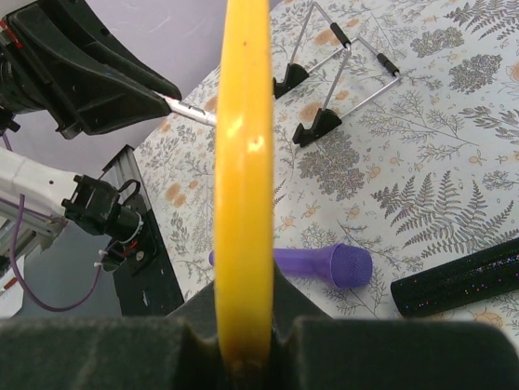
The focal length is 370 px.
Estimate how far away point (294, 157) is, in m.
0.558
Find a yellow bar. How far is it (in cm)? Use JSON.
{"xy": [243, 222], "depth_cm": 5.9}
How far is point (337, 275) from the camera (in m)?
0.376
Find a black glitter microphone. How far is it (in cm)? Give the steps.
Location: (518, 263)
Edges: (470, 255), (484, 298)
Size in pixels = √((484 − 470)² + (298 − 255)²) = 45 px
Real size ≈ 3.8 cm
Distance = focal length × real size / size in pixels = 370 × 3.8 / 45 = 31.2 cm
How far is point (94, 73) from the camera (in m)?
0.267
